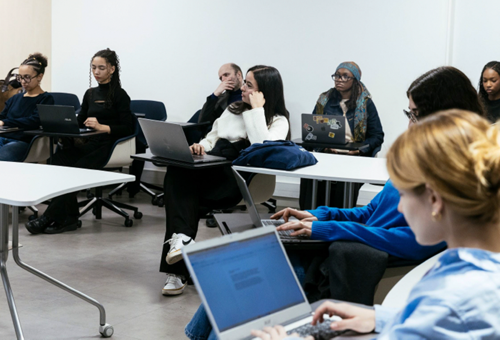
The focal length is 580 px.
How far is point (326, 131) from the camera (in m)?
3.904
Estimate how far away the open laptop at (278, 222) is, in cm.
200.8
